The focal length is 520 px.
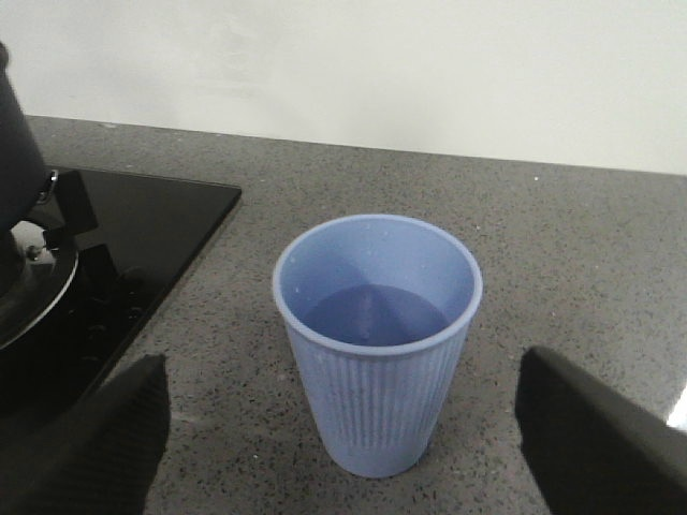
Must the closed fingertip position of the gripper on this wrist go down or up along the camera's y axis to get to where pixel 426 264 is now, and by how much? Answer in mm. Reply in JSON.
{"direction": "up", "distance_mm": 24}

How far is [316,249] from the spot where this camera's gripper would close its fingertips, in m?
0.119

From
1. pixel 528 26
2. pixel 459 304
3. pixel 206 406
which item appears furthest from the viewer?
pixel 528 26

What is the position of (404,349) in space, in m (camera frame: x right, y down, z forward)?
(0.019, 0.035, 0.176)

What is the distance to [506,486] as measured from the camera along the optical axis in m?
0.251

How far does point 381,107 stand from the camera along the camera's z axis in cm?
50.0

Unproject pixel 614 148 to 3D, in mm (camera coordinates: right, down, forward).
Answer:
(242, -89, 482)

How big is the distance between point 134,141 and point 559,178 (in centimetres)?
40.6

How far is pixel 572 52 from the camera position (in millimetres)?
435

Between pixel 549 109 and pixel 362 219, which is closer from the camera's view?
pixel 362 219

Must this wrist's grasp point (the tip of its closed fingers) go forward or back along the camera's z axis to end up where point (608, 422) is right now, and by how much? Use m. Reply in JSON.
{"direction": "back", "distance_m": 0.035}

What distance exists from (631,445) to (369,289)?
17.8 centimetres

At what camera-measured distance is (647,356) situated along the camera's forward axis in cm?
31.0

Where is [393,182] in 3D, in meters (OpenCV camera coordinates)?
(0.040, -0.056, 0.463)

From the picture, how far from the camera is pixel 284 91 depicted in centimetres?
50.8

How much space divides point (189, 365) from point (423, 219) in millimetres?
211

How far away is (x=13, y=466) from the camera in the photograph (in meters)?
0.072

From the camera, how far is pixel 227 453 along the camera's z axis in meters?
0.266

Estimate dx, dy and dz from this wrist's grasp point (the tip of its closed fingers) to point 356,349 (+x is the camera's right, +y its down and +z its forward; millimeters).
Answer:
(2, 3, 60)

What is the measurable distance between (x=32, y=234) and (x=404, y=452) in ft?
1.003

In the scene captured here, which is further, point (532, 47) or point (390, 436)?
point (532, 47)

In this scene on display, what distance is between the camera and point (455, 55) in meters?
0.456

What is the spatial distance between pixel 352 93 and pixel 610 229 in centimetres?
25.3

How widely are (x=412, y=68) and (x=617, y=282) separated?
0.248 m

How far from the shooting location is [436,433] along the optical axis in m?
0.272

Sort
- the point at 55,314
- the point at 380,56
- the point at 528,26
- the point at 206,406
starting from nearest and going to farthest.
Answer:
the point at 206,406 < the point at 55,314 < the point at 528,26 < the point at 380,56

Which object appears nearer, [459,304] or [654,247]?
[459,304]
